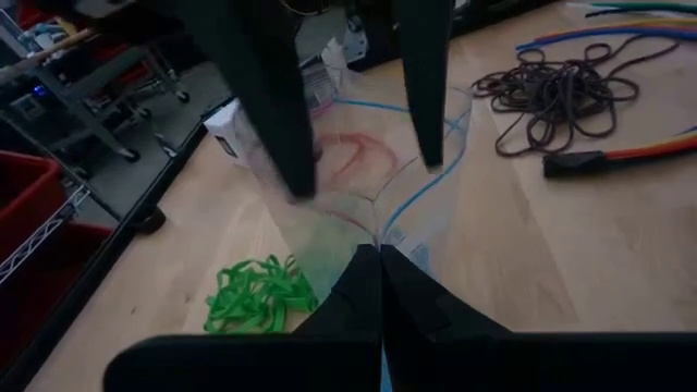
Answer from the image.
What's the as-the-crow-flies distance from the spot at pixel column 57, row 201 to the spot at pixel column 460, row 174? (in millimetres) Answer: 1206 millimetres
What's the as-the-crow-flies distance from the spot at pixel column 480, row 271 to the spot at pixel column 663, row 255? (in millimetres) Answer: 101 millimetres
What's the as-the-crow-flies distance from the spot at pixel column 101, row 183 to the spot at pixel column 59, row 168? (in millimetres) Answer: 2228 millimetres
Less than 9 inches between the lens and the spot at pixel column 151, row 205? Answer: no
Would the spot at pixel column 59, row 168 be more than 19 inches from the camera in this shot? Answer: yes
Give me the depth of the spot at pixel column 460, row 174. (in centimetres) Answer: 31.5 centimetres
